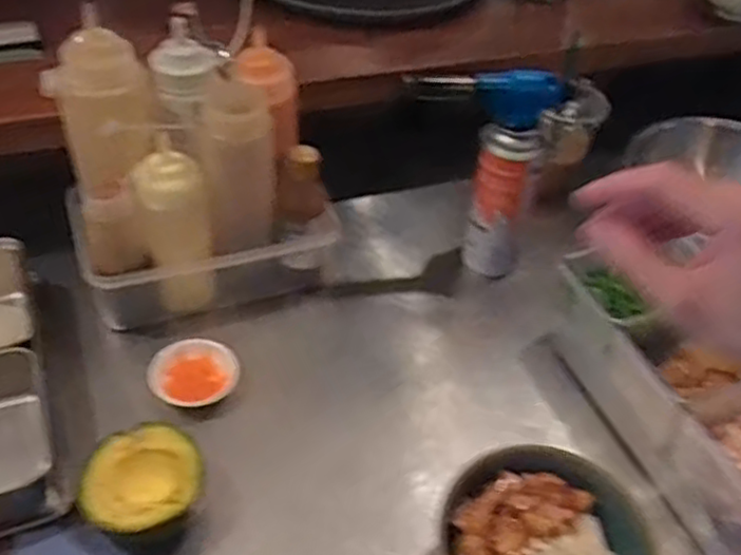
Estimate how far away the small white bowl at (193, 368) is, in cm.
69.8
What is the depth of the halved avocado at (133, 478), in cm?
59.6
